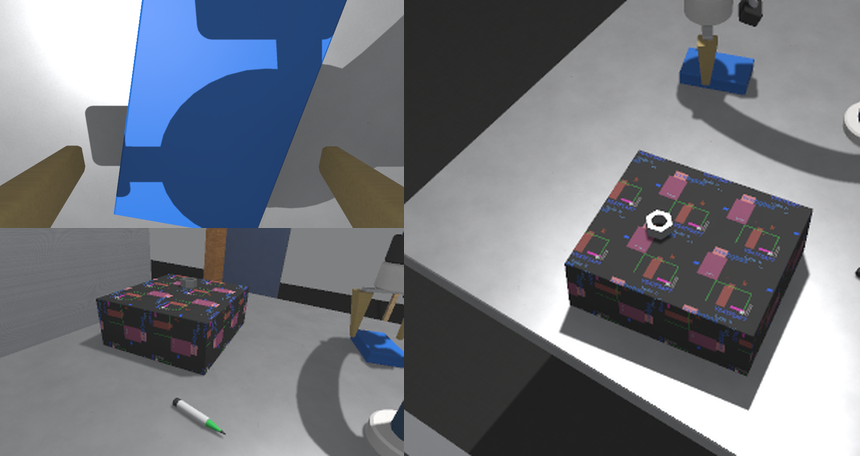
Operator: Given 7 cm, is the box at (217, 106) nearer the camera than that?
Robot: No.
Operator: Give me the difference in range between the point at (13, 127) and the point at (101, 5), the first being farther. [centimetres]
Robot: Approx. 2.1 cm.
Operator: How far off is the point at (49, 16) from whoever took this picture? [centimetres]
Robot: Approx. 11.5 cm.
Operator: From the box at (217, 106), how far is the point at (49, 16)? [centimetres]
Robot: Approx. 8.0 cm.
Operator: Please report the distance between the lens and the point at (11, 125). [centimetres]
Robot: Approx. 13.4 cm.
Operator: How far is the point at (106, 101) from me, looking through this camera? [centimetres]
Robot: Approx. 12.9 cm.
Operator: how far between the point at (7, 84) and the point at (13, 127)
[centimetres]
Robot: Approx. 2.2 cm.
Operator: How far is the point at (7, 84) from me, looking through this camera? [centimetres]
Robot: Approx. 12.6 cm.
